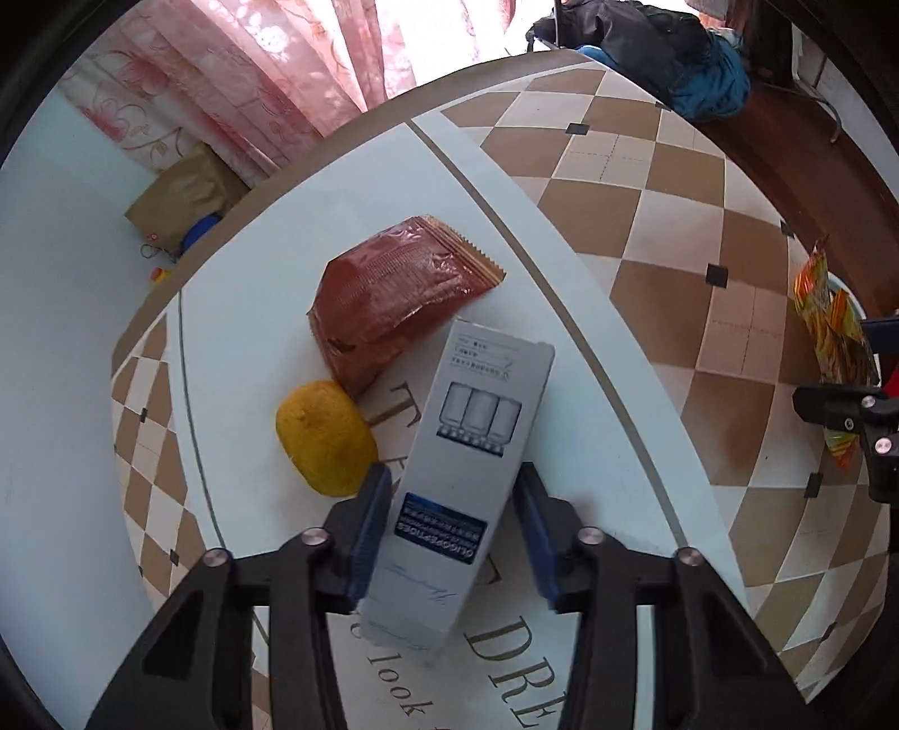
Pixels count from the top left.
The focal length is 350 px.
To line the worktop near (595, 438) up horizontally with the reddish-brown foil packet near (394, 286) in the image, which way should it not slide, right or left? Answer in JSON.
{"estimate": "right"}
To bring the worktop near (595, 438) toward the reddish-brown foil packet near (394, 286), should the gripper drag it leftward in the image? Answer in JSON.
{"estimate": "yes"}
